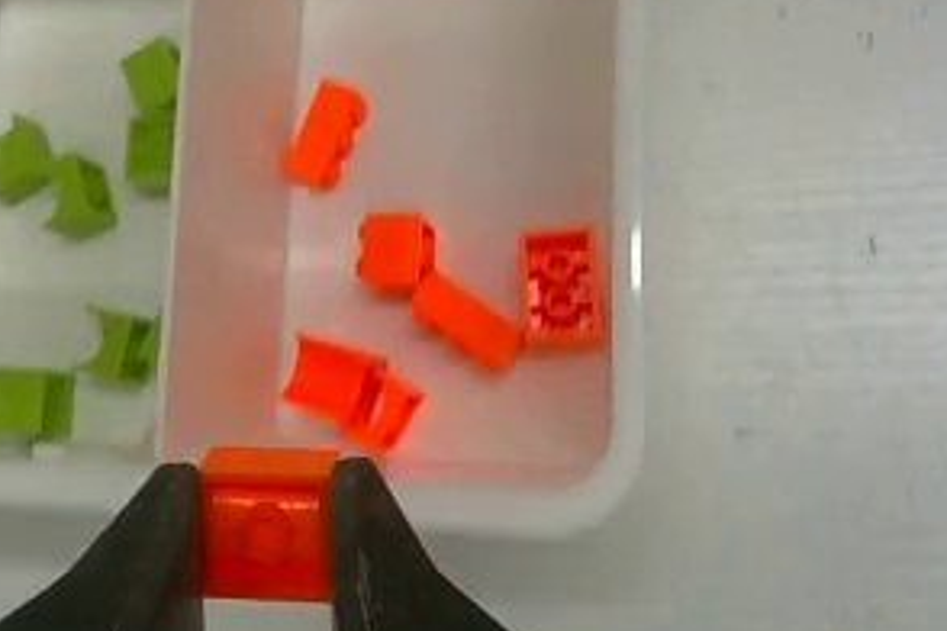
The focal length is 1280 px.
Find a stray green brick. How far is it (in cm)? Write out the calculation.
Position in the image: (85, 210)
Edges: (82, 156), (82, 236)
Apparent size = 236 - 156 = 80 px
Actual size ≈ 2.0 cm
Depth = focal length · actual size / apparent size = 1280 · 2.0 / 80 = 32.0 cm
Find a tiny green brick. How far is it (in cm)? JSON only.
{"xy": [156, 65], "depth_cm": 30.3}
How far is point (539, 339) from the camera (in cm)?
27.2
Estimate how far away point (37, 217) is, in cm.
32.5
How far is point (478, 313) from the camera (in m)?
0.274
